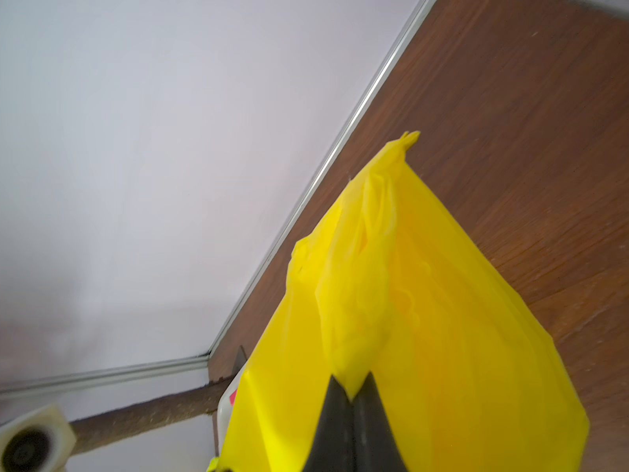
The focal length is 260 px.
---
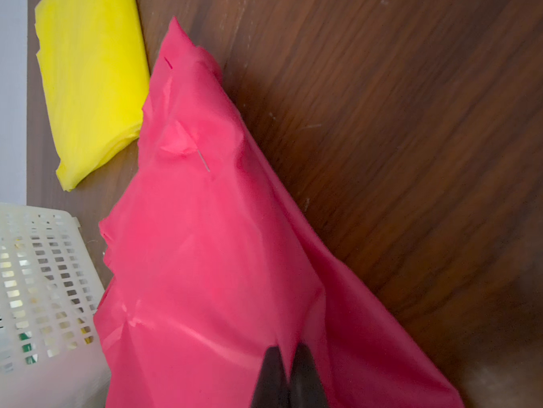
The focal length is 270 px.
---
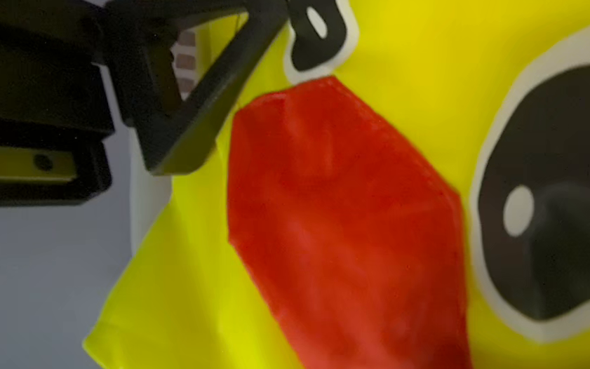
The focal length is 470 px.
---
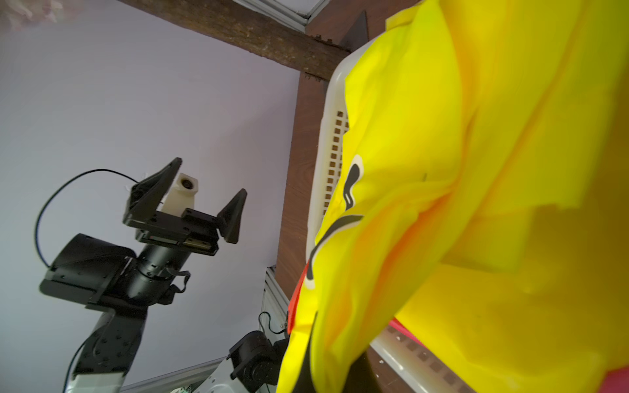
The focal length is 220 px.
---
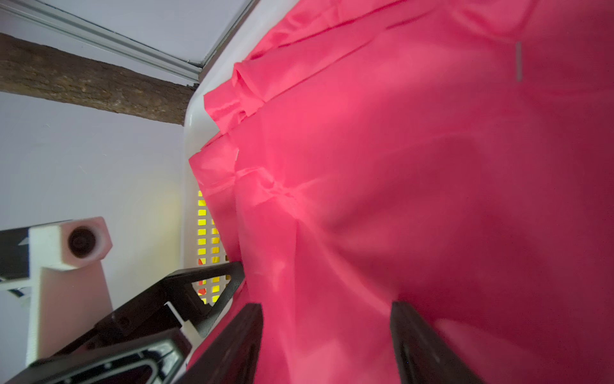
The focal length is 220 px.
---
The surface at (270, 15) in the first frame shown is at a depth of 33.7cm.
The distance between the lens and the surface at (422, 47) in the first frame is 37.3cm.
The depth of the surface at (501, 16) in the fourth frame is 8.1cm.
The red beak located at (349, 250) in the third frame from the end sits 13.3cm from the camera.
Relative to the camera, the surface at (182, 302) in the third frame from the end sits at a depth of 20.7cm.
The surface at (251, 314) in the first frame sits 69.8cm from the camera.
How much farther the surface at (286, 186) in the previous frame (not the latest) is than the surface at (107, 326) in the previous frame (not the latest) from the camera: 39.0cm.
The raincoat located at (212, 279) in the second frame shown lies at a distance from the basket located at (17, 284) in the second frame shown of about 24.7cm.
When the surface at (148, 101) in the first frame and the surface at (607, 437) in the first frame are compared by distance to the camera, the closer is the surface at (607, 437) in the first frame.
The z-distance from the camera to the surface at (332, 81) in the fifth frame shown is 11.0cm.
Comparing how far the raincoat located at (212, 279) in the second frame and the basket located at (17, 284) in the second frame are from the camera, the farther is the basket.
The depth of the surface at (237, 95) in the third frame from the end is 18.5cm.
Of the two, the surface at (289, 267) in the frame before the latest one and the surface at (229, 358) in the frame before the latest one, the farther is the surface at (289, 267) in the frame before the latest one.
